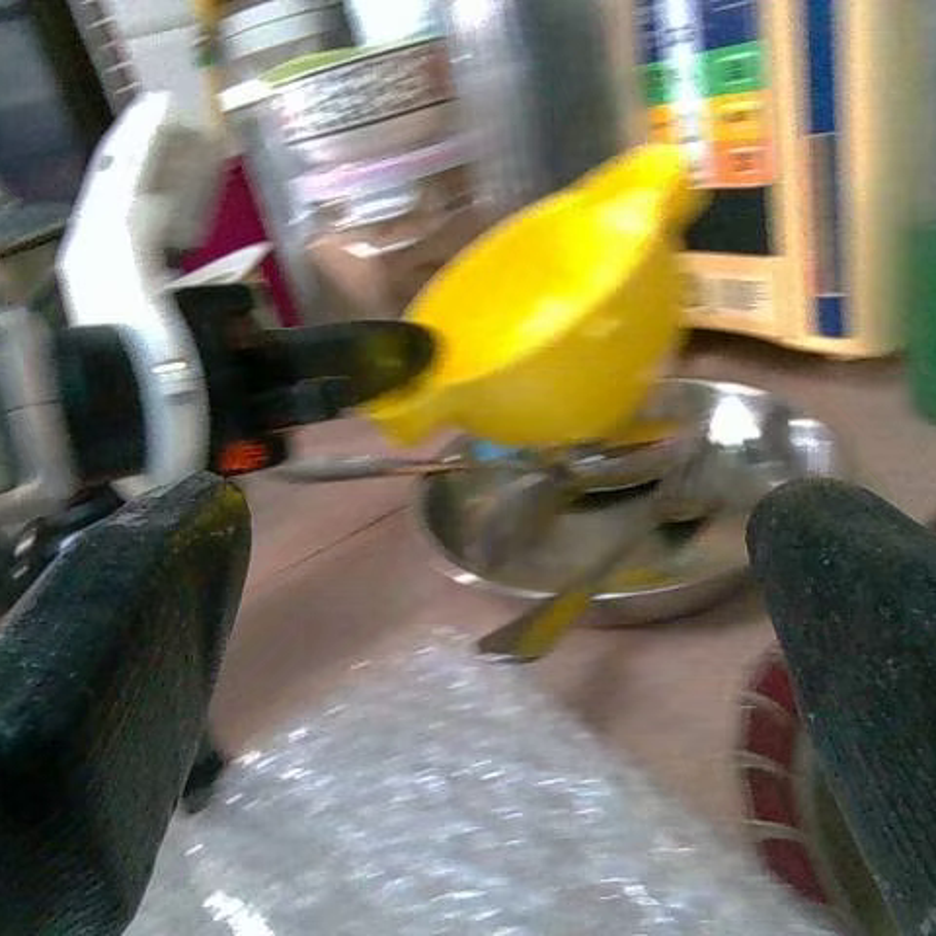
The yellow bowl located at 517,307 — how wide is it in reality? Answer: about 0.11 m
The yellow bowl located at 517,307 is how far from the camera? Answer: about 0.30 m
